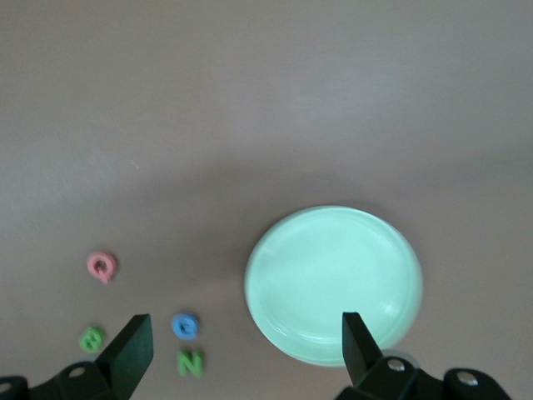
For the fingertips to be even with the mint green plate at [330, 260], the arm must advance 222 mm.
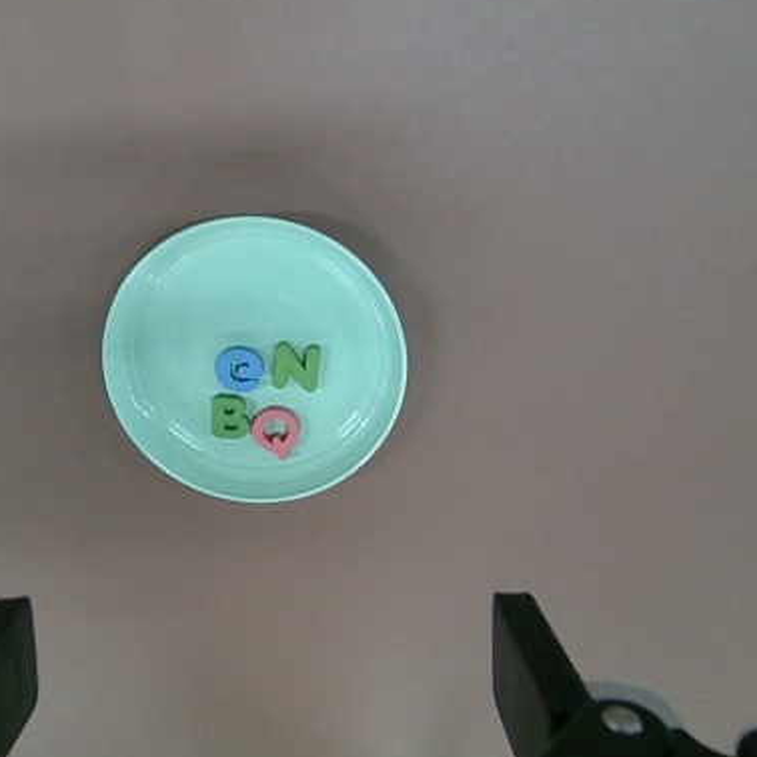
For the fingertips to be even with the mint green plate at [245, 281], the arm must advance 354 mm.
